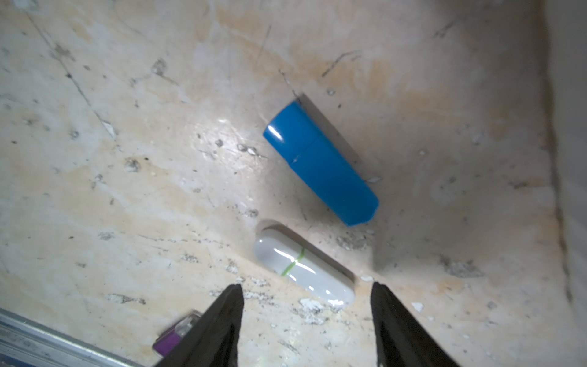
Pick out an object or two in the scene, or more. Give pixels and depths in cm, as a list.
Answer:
- white usb flash drive (303, 265): 9.8 cm

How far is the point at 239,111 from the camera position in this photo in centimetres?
7.7

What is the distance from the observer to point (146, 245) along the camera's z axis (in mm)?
110

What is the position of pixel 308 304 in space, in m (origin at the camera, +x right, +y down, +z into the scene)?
(0.007, 0.067, 0.119)

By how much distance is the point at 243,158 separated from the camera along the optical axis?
8.4 cm

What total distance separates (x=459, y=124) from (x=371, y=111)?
31mm

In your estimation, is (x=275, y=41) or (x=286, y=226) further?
(x=286, y=226)

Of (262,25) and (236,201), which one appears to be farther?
(236,201)

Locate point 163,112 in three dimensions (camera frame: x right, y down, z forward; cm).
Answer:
(-5.2, -2.5, 7.9)

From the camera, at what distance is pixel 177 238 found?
0.347 ft

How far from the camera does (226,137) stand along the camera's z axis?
0.081 m

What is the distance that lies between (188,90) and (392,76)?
0.071m

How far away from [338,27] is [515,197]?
9.1cm

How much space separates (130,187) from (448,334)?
18.6cm

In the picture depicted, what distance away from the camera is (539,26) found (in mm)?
59

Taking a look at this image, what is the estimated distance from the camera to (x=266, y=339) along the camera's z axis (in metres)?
0.137

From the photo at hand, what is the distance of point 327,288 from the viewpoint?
0.336 feet

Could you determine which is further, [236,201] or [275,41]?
[236,201]
